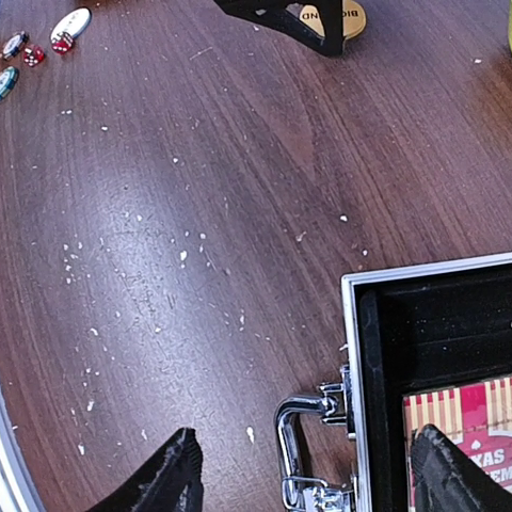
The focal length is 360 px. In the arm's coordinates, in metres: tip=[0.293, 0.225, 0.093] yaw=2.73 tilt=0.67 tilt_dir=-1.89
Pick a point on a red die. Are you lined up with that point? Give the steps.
Red die: at (64, 42)
Spot straight below the gripper: (316, 412)
Offset right in the image ≈ -0.223 m
Offset up in the image ≈ 0.287 m
Image right, in the arm's axes = (cos(yaw), sin(yaw)) = (cos(2.73), sin(2.73)) = (-0.916, 0.400)
Image up, in the arm's axes = (-sin(yaw), cos(yaw)) = (-0.400, -0.916)
Move = offset right · image right + offset up · image up = -0.223 · (-0.916, 0.400) + 0.287 · (-0.400, -0.916) = (0.089, -0.352) m
Target = tip + move = (0.293, 0.225) + (0.089, -0.352) = (0.382, -0.127) m
Distance to move = √(0.089² + (-0.352)²) = 0.363 m
Lined up (within 0.02 m)? 0.363 ≥ 0.02, so no
